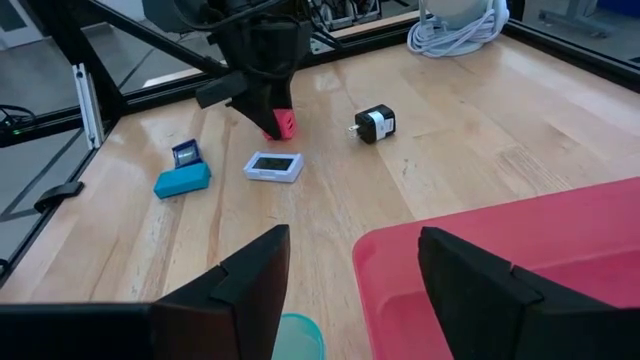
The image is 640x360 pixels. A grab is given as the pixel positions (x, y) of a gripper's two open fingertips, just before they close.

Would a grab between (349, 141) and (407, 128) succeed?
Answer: Yes

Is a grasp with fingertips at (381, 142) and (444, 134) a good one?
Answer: No

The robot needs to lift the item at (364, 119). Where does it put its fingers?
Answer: [[345, 131], [402, 124]]

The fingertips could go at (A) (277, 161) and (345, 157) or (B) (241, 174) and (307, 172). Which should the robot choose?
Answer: B

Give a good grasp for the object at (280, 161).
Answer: [[263, 190], [288, 151]]

